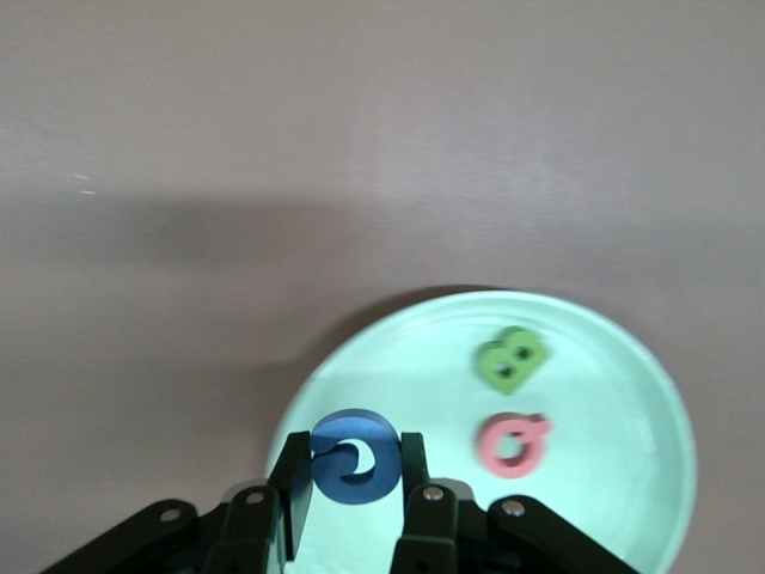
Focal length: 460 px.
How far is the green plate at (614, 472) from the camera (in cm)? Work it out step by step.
Actual size ~ 17.5 cm
Edge pixels: (327, 359), (695, 462)
Size in pixels = sqrt((695 - 327)**2 + (462 - 359)**2) = 382 px
Depth = focal length * actual size / size in pixels = 460 * 17.5 / 382 = 21.1 cm
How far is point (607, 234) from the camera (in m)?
0.218
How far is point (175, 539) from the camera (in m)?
0.102
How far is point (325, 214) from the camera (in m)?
0.210
